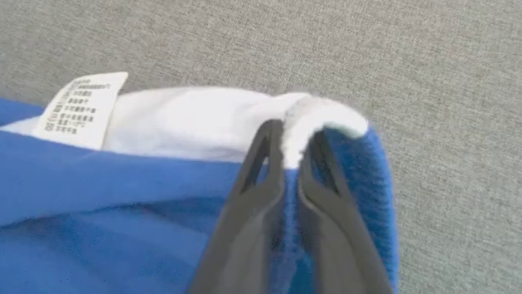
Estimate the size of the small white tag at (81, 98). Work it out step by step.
True size: about 2.5 cm
Endpoints: (65, 144), (90, 74)
Apparent size = sqrt((90 - 65)^2 + (144 - 74)^2) = 74 px
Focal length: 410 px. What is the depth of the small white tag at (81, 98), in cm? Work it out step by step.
Depth = focal length * true size / apparent size = 410 * 2.5 / 74 = 13.9 cm
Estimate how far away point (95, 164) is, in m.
0.126
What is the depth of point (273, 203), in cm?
7.6
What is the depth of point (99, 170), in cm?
12.5
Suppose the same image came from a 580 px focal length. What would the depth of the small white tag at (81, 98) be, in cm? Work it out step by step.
Depth = focal length * true size / apparent size = 580 * 2.5 / 74 = 19.6 cm
